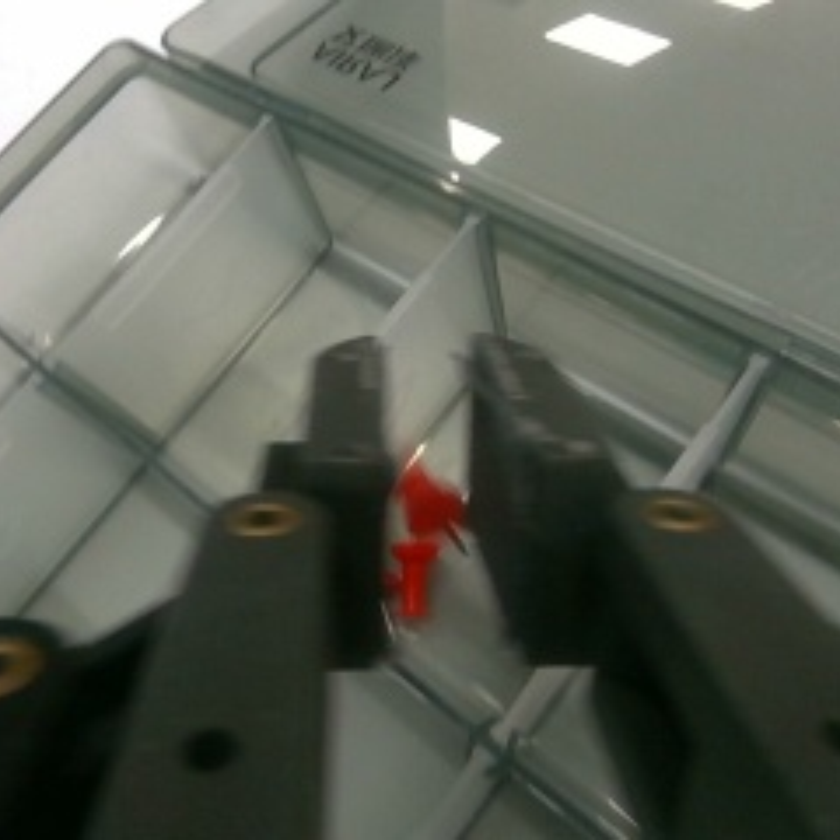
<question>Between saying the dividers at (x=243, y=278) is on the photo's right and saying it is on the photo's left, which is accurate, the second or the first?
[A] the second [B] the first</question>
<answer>[A] the second</answer>
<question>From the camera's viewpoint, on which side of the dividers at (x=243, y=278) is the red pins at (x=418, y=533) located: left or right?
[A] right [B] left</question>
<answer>[A] right</answer>
